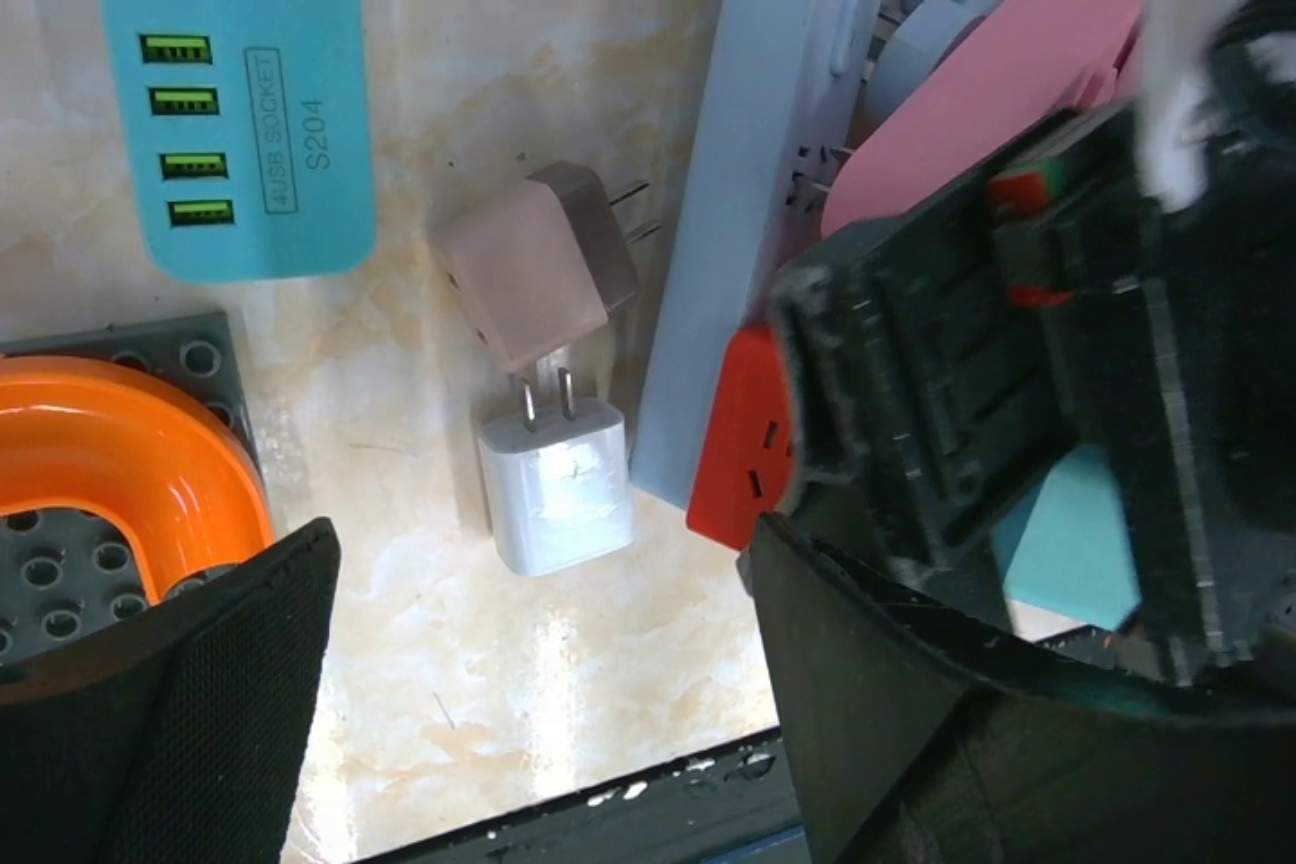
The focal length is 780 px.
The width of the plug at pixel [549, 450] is 0.04 meters.
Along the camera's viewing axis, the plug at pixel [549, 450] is 0.22 meters out.
